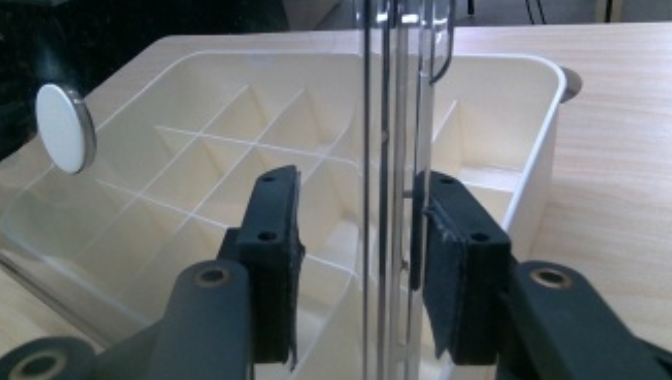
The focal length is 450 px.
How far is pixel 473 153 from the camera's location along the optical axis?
27.9 cm

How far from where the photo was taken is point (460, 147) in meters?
0.28

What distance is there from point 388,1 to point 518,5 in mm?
1735

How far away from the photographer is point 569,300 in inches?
2.60

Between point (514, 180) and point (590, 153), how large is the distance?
0.161 ft

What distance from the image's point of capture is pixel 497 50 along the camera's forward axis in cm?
37.3

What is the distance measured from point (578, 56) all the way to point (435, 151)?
170 millimetres

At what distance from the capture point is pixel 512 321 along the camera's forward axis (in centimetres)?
7.1

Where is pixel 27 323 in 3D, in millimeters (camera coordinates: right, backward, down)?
(-219, -310, 95)

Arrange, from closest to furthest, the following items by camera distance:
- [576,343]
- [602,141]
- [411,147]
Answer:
[576,343]
[411,147]
[602,141]

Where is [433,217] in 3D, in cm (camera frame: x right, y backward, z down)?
(1.8, -8.5, 0.5)

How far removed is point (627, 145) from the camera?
0.881 ft

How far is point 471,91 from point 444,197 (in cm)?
18.3

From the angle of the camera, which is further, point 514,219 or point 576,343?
point 514,219

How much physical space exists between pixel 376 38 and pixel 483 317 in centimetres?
4.9

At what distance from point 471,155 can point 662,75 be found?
0.14 metres

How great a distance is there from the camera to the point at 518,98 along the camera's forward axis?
0.792ft

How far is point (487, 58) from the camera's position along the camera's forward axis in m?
0.24

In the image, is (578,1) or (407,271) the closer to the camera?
(407,271)

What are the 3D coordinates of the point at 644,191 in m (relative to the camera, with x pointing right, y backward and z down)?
(0.163, -0.244, 0.000)

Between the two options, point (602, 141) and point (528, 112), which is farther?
point (602, 141)

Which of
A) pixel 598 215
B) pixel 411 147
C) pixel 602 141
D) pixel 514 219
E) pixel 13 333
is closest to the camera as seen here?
pixel 411 147

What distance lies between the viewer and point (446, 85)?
26.1cm
